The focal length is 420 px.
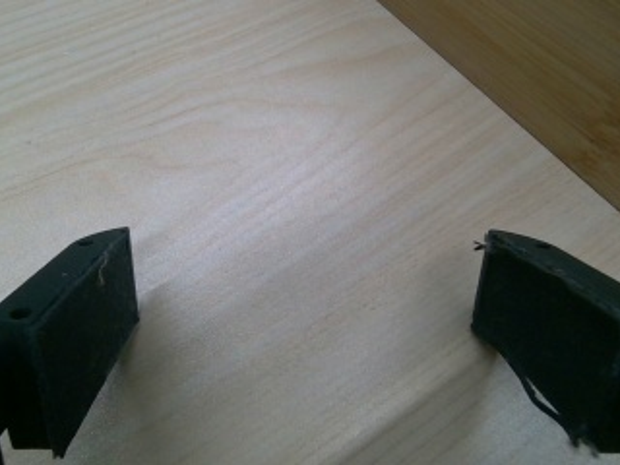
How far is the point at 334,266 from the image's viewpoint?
0.354 feet

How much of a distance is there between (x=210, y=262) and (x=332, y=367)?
1.55 inches

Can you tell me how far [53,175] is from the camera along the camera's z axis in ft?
0.378

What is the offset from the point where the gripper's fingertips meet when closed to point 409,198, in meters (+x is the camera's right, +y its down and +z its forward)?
(0.028, -0.017, 0.005)

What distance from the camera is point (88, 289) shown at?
69mm

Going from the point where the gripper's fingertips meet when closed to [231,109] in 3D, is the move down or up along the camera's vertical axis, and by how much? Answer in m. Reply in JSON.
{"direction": "up", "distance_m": 0.046}

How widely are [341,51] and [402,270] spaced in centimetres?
8.2

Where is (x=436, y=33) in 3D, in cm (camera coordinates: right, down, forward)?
(4.2, -6.6, 14.4)

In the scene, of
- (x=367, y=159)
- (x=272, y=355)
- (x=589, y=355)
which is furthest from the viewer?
(x=367, y=159)

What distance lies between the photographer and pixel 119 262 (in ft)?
0.265

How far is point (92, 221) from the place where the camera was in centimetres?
10.9

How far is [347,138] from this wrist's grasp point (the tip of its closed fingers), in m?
0.040

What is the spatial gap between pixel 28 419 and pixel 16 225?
0.224 ft

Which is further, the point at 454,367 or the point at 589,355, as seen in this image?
the point at 454,367

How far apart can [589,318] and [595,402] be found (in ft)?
0.041

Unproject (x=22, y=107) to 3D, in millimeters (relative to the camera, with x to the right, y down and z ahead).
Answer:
(-92, -40, 126)

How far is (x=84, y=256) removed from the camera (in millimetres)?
74

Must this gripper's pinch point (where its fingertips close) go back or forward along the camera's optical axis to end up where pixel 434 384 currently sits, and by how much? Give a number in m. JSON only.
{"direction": "back", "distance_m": 0.018}

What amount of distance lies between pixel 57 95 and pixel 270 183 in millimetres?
78

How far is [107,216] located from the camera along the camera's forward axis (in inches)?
4.34

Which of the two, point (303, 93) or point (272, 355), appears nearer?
point (272, 355)

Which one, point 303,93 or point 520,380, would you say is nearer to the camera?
point 520,380

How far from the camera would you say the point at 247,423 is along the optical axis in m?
0.089

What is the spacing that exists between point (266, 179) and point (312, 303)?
0.038m

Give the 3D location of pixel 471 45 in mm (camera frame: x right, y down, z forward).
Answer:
(50, -58, 135)

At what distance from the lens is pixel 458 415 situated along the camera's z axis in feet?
0.307

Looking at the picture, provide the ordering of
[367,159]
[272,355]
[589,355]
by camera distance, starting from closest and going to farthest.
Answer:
[589,355], [272,355], [367,159]
